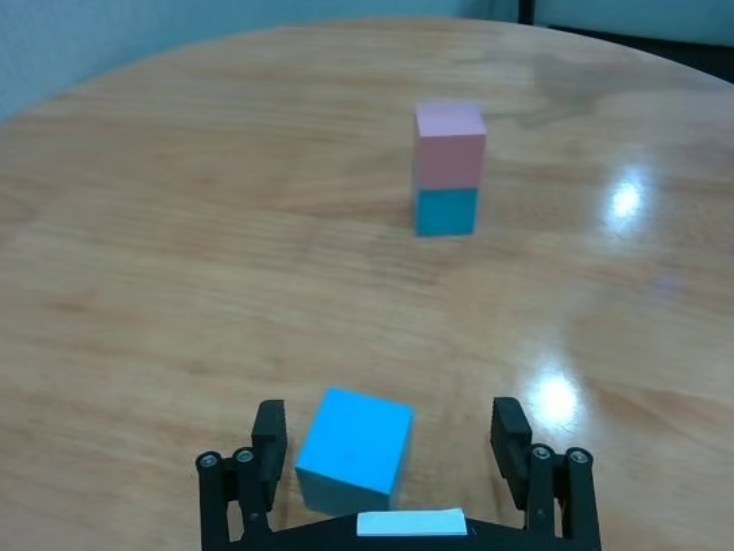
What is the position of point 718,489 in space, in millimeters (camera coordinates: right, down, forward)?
(119, 72, 181)

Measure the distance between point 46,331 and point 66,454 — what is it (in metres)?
0.070

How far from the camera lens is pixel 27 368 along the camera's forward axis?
8.93 inches

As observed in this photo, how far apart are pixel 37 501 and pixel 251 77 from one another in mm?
340

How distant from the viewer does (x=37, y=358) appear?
23.0cm

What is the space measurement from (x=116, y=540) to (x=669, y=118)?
388mm

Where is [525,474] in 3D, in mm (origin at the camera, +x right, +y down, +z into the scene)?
(43, 54, 145)

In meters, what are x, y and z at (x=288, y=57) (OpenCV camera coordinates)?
(-0.068, -0.187, 0.449)

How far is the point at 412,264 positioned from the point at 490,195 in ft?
0.238

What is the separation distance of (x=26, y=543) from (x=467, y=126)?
0.766 feet

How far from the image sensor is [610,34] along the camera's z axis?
1.223m

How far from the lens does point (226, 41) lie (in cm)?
48.0

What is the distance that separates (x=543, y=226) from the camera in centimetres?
28.0

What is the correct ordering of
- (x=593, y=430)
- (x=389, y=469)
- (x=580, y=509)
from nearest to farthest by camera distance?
(x=580, y=509), (x=389, y=469), (x=593, y=430)

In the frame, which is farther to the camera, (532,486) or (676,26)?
(676,26)

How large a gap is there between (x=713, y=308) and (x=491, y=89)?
22.5 cm

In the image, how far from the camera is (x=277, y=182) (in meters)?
0.319

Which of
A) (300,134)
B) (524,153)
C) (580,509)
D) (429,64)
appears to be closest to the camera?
(580,509)

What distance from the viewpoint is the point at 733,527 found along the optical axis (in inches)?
6.78

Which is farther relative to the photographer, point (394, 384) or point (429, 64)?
point (429, 64)

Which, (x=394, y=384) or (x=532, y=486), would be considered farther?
(x=394, y=384)

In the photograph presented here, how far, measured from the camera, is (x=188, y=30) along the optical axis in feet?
1.706

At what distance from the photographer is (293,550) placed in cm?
10.1
